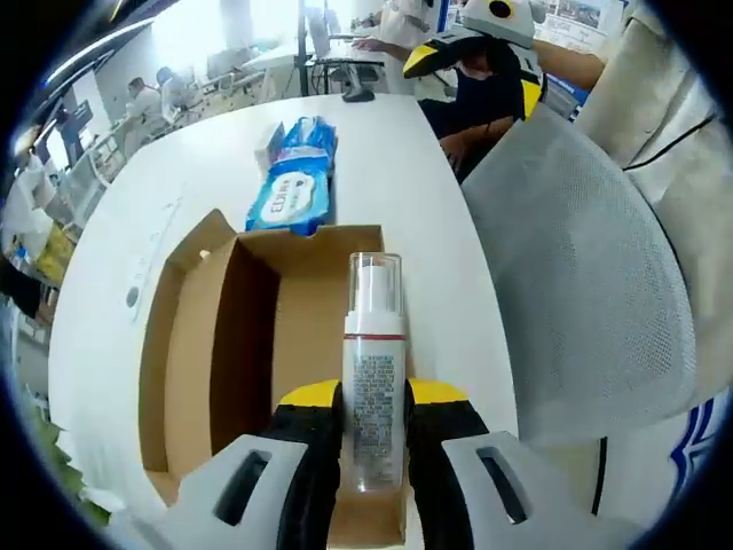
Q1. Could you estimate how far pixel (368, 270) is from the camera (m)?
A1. Its depth is about 0.117 m.

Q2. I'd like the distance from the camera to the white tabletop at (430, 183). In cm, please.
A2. 40.3 cm from the camera.

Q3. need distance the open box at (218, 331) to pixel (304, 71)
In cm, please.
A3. I'd say 106.5 cm.

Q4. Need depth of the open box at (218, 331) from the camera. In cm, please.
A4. It's roughly 17.8 cm from the lens.

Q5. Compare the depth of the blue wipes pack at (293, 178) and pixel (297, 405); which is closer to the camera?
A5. Pixel (297, 405) is nearer the lens.

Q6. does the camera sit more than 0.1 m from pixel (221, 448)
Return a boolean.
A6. true

